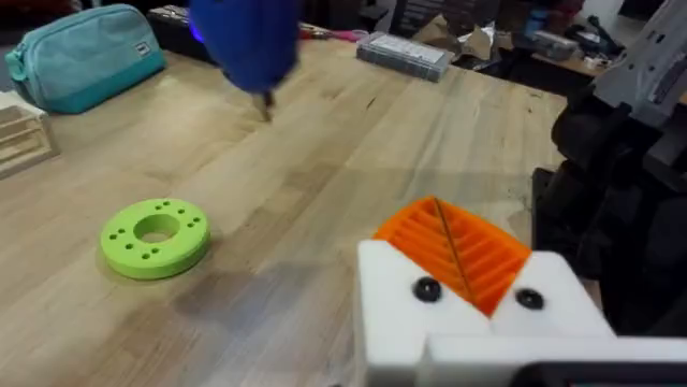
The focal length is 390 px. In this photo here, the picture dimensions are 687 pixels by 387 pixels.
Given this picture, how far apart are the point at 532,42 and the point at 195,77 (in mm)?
1598

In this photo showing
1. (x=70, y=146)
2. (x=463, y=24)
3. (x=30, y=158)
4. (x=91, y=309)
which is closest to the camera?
(x=91, y=309)

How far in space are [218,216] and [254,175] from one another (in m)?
0.082

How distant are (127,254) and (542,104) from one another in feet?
2.632

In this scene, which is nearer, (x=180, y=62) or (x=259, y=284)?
(x=259, y=284)

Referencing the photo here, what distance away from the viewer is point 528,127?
2.324ft

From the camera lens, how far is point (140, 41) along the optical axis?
0.608 meters

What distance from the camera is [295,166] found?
1.629 ft

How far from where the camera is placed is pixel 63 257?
334mm

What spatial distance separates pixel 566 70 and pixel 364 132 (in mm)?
1487

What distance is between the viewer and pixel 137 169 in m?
0.442

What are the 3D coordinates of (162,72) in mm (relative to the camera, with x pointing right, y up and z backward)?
(-295, 207, -649)

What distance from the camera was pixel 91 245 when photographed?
348 mm

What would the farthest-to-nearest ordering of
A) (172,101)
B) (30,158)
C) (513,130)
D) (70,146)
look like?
(513,130)
(172,101)
(70,146)
(30,158)

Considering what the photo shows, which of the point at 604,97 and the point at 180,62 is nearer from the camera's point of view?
the point at 604,97

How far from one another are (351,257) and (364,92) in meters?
0.416

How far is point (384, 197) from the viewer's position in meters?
0.474

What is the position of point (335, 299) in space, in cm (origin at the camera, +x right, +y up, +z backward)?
(-0.4, -8.9, -34.3)

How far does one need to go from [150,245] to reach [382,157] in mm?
323

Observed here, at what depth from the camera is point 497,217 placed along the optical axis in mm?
477

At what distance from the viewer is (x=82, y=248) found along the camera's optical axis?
0.344m

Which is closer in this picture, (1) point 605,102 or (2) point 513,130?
(1) point 605,102

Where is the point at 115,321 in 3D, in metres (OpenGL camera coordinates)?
(-0.170, -0.094, -0.295)
